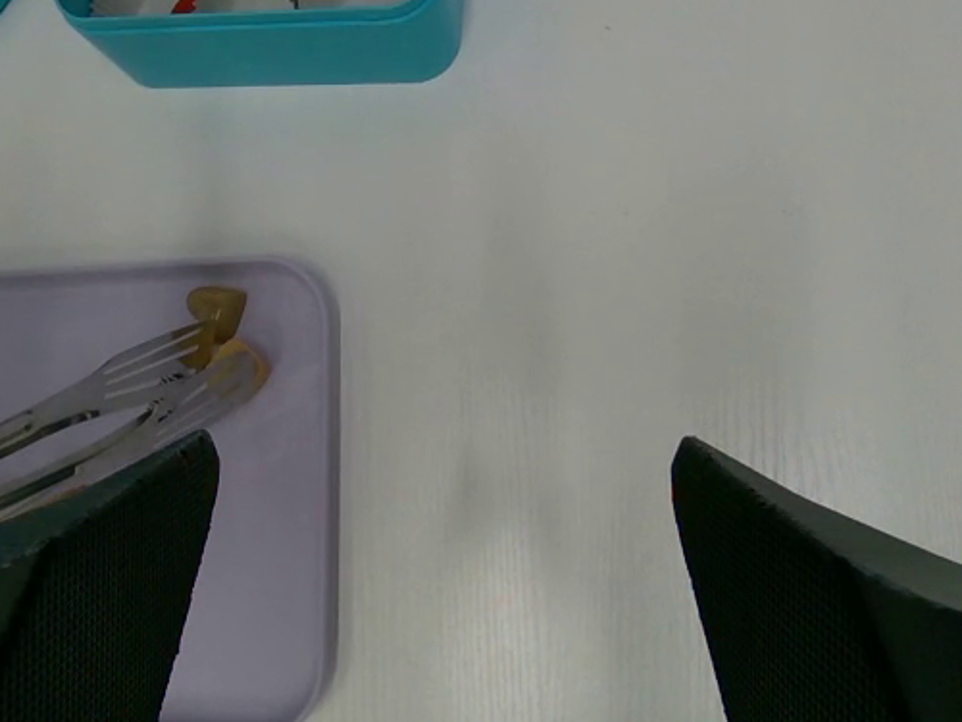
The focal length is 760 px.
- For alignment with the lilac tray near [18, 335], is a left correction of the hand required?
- yep
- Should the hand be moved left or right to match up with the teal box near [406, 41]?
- left
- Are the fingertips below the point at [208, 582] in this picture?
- nope
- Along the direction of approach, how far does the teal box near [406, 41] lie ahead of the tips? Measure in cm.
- about 24.2 cm
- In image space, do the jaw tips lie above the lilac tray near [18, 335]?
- nope
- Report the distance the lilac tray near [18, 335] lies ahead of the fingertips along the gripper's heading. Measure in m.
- about 0.174 m
